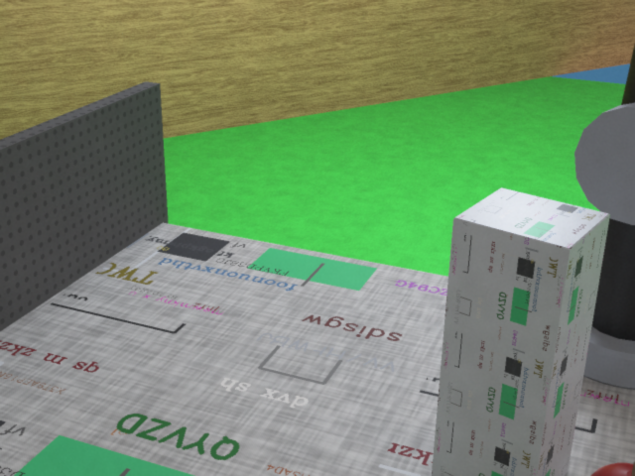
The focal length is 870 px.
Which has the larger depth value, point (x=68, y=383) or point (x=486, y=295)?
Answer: point (x=68, y=383)
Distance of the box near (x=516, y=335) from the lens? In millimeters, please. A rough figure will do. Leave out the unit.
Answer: 557
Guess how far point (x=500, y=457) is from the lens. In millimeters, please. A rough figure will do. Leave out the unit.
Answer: 596
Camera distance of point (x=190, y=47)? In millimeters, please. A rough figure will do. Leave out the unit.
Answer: 3627
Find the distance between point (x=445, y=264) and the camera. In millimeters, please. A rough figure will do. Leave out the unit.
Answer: 2621
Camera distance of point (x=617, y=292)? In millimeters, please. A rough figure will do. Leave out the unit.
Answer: 749
